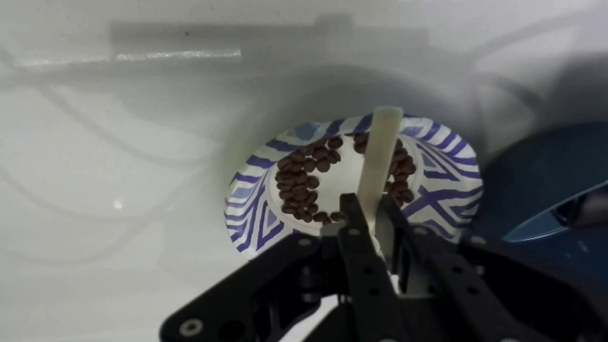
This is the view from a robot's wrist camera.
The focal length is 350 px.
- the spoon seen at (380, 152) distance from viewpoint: 15 centimeters.
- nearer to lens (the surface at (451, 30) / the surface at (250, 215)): The surface at (451, 30).
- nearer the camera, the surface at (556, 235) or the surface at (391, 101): The surface at (391, 101).
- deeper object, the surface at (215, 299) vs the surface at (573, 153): The surface at (573, 153).
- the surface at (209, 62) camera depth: 17 centimeters.
